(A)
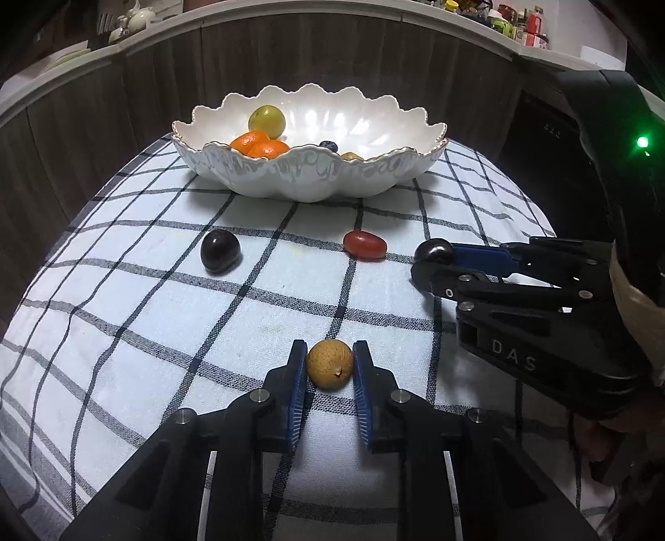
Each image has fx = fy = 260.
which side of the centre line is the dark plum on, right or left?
Right

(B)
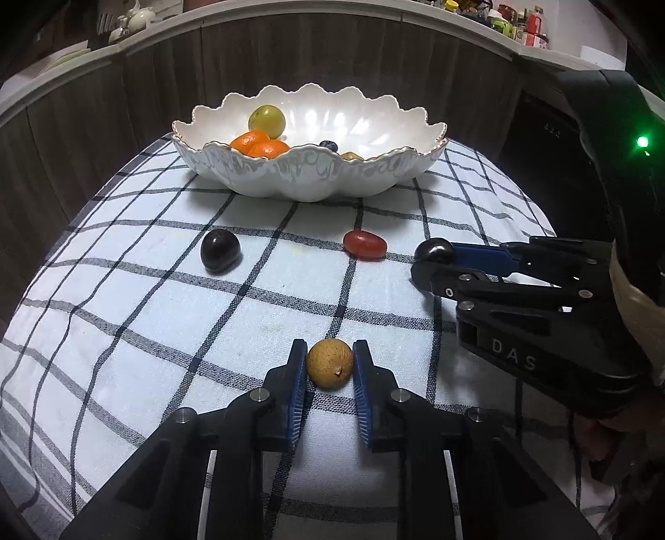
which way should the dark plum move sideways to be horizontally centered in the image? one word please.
Left

